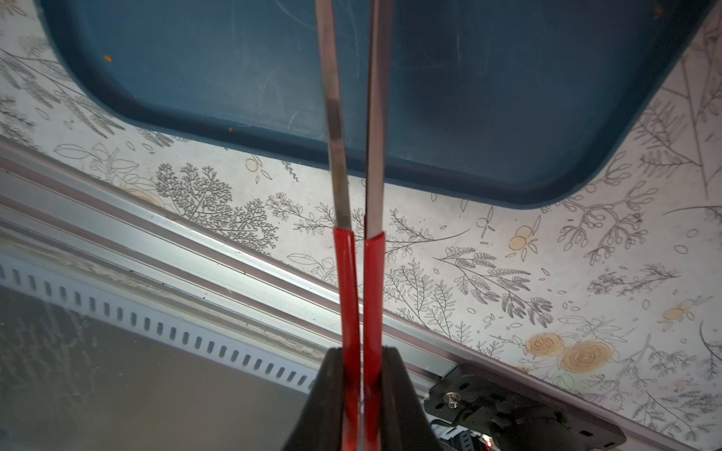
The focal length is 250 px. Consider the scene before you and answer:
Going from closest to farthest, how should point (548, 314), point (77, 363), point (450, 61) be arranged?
point (450, 61), point (548, 314), point (77, 363)

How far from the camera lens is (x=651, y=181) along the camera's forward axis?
0.144 metres

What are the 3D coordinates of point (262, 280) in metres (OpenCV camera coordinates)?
(-0.072, 0.041, 0.195)

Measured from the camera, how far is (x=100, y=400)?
28.3 cm

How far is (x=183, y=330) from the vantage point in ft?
0.722

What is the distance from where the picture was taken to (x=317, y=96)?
0.128 m

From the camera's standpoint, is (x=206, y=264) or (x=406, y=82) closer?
(x=406, y=82)

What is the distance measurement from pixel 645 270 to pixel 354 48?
0.756 feet

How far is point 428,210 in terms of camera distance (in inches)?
6.30

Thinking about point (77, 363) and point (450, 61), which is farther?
point (77, 363)

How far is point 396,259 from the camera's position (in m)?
0.179

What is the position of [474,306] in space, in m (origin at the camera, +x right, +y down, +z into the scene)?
(0.092, 0.060, 0.195)

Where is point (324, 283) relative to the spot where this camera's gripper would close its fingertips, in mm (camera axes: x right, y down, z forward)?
(-25, -8, 98)

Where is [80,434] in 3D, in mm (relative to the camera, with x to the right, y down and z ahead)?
(-354, 253, 324)

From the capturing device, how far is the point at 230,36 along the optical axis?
11.8 centimetres

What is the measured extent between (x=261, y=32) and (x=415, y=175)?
0.099 meters

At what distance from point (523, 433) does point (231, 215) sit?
29.1 centimetres

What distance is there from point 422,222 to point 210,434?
35.4 centimetres

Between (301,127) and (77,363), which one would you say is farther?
(77,363)

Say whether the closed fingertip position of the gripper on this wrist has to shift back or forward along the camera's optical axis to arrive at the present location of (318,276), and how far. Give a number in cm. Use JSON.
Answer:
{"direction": "forward", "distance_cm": 9.5}

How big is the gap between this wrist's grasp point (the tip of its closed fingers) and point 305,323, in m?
0.130

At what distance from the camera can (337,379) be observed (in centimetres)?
7.0

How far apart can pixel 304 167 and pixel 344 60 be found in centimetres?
5.7

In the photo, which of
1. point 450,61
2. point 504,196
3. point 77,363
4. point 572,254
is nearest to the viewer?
point 450,61

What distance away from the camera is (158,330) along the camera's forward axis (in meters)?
0.222

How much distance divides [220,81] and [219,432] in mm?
360

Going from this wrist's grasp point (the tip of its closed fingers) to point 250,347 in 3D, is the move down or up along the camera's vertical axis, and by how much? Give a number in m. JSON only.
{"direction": "down", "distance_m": 0.053}
